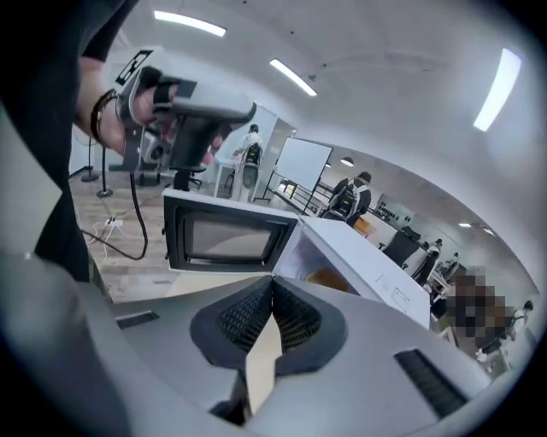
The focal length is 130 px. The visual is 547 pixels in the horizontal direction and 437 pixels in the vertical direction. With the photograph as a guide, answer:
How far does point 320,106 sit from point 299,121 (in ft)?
2.834

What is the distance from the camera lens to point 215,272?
16.62 inches

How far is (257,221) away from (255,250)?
13.0cm

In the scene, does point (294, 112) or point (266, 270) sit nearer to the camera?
point (266, 270)

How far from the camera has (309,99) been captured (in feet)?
11.081

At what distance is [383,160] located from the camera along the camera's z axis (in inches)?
90.41

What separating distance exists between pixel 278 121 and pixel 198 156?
15.382ft

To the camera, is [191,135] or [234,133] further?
[234,133]

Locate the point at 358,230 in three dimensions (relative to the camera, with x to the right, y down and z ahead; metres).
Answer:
(1.403, 0.228, 1.924)

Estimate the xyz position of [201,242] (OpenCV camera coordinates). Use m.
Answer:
(-0.225, 0.082, 0.366)

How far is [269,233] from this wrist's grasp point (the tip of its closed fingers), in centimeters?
30.8

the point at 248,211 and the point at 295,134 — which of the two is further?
the point at 295,134

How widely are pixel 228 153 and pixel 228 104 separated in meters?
3.887

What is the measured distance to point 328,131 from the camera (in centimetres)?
324.5

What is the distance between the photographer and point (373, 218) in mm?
2396

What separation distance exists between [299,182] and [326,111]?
2.882 m

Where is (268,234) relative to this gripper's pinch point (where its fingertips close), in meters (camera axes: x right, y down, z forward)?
(-0.010, 0.005, 0.309)

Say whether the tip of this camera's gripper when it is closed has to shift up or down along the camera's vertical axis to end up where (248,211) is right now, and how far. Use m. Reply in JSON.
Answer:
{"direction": "up", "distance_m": 0.067}

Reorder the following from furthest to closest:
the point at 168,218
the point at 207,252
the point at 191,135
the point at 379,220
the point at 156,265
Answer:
the point at 379,220
the point at 156,265
the point at 207,252
the point at 168,218
the point at 191,135

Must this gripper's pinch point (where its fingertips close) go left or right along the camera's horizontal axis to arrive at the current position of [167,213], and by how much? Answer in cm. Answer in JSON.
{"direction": "left", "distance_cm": 26.0}

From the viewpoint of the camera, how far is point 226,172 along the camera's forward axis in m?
3.524

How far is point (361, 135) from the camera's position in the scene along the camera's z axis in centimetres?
256.4

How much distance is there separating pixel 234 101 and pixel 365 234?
2.275m

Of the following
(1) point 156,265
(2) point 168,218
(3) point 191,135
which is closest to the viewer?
(3) point 191,135

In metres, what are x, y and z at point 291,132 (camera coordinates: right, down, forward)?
(0.613, -3.028, 4.183)

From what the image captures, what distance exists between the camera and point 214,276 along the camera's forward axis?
408 millimetres

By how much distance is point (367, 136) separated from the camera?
2454mm
